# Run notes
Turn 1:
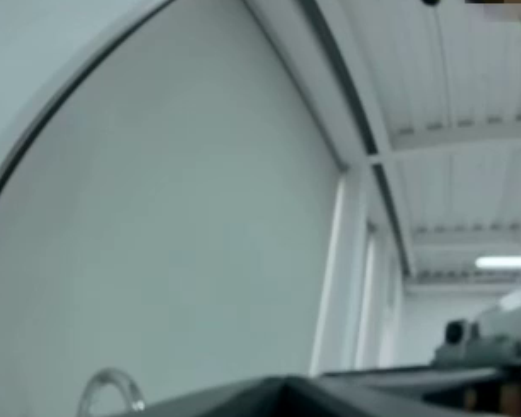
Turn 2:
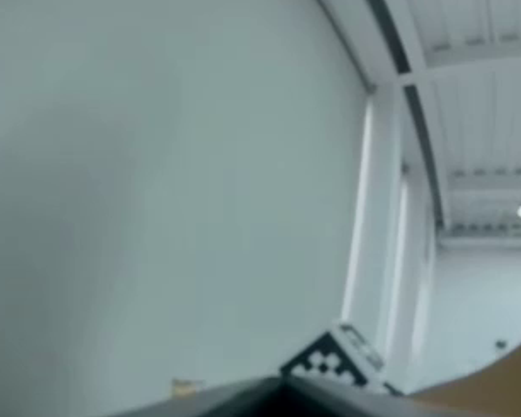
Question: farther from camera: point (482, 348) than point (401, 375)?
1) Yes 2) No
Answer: 1)

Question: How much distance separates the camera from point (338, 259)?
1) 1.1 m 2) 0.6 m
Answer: 1)

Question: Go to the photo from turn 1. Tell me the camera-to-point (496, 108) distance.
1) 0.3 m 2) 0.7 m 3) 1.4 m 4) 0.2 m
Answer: 3)

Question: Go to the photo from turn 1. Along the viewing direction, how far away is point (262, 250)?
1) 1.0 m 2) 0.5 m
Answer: 1)

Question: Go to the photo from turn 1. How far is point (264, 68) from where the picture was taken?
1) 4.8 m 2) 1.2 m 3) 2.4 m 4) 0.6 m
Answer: 2)

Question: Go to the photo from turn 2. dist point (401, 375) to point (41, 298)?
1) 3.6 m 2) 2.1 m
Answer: 2)

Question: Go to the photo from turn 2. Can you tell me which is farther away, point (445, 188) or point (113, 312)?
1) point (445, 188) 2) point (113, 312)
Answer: 1)

